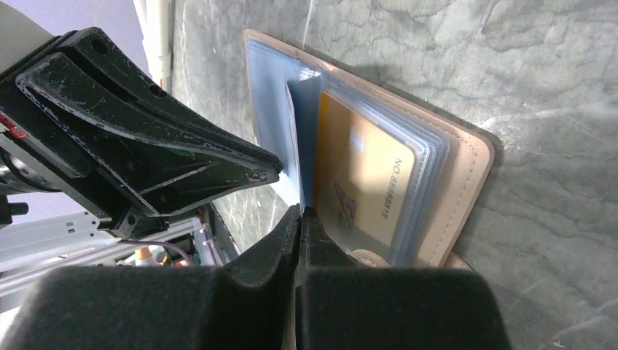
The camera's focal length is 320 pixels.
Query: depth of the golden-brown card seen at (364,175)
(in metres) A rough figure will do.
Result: 0.12 m
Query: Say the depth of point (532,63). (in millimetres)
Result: 70 mm
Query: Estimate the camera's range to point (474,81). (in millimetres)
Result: 83 mm
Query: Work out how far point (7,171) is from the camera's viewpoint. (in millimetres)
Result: 176 mm
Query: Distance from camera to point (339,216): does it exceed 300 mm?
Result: no
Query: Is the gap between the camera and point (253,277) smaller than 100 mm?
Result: yes
